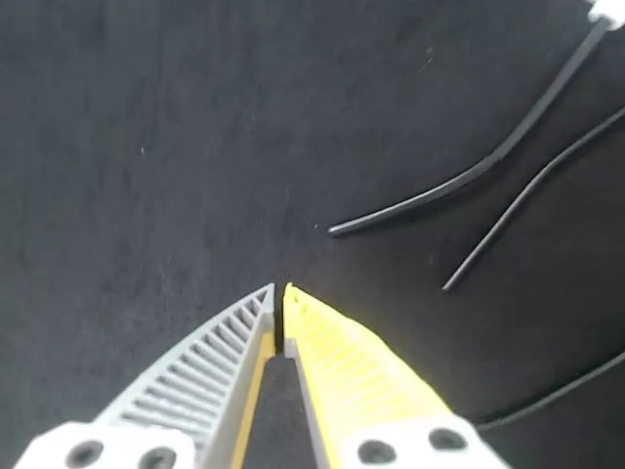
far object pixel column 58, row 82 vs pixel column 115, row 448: pixel column 58, row 82
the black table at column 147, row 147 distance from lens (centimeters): 17.9
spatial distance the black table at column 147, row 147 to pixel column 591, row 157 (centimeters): 17.1
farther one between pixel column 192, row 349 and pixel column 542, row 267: pixel column 542, row 267
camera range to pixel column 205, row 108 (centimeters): 17.7
